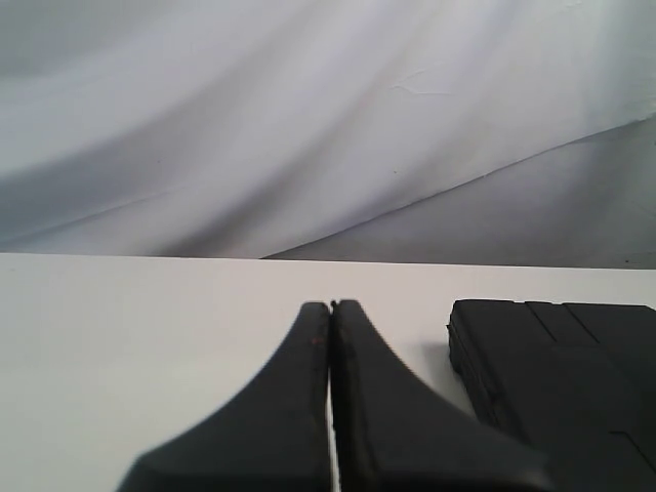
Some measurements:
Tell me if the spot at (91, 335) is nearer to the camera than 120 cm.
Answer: Yes.
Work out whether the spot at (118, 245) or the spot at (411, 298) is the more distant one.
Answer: spot at (118, 245)
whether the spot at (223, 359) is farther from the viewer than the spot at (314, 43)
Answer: No.
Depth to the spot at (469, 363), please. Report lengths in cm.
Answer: 44.5
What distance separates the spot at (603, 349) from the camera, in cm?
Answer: 43.7
